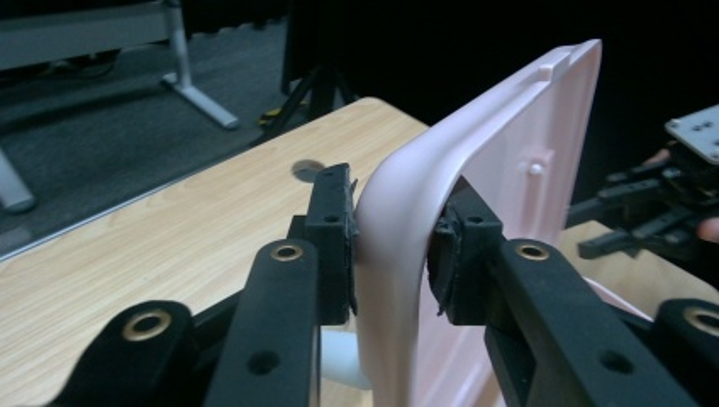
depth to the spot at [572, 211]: 0.354 m
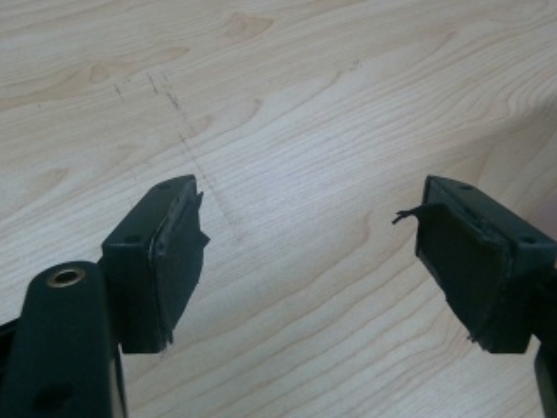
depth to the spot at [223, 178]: 0.208 m
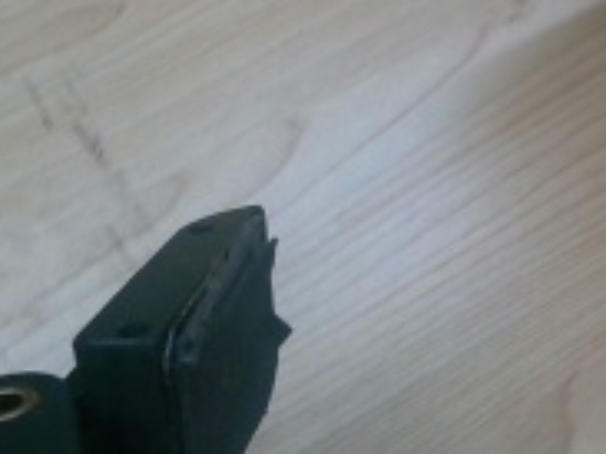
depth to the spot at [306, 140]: 0.194 m
